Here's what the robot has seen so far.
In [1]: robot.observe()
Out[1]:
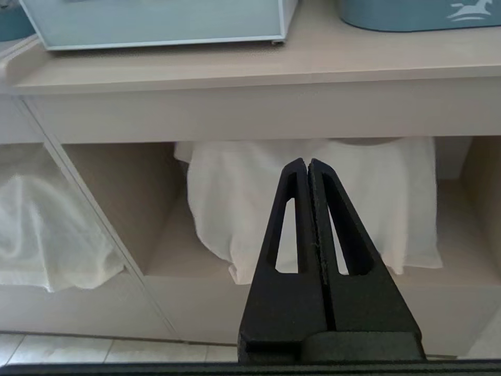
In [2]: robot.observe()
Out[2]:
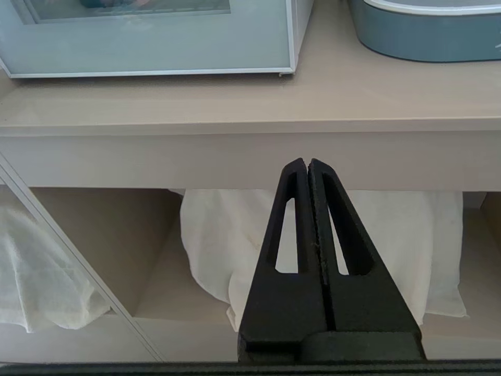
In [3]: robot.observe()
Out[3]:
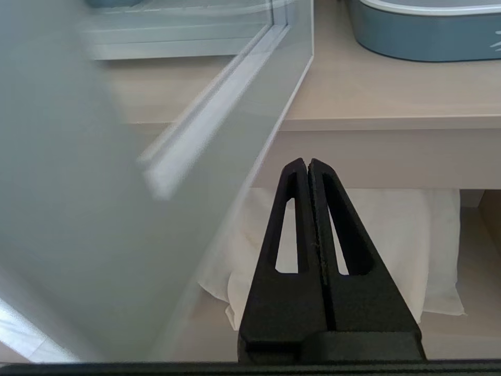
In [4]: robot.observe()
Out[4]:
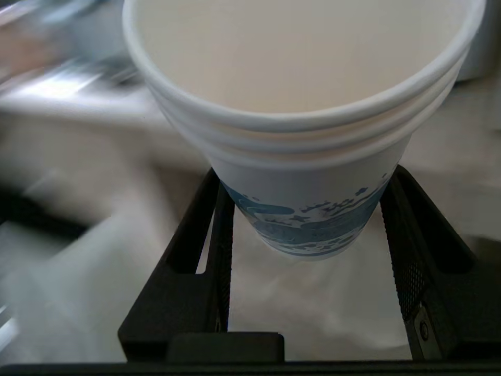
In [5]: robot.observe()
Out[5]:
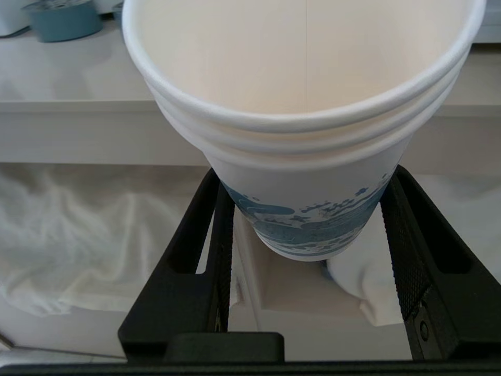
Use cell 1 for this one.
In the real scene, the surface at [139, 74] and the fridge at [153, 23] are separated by 78 millimeters, point to point.
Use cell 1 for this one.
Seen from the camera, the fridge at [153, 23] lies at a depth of 490 millimeters.
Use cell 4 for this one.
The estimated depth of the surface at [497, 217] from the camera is 451 millimeters.
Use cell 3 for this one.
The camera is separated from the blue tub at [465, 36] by 365 millimeters.
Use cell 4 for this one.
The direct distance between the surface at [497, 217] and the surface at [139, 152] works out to 809 millimeters.
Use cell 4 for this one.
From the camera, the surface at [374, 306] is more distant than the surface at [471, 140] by 328 millimeters.
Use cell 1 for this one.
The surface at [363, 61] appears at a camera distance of 420 millimeters.
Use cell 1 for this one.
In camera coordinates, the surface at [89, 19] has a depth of 503 millimeters.
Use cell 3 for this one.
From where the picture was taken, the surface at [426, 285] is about 640 millimeters away.
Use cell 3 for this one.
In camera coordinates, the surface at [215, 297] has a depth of 749 millimeters.
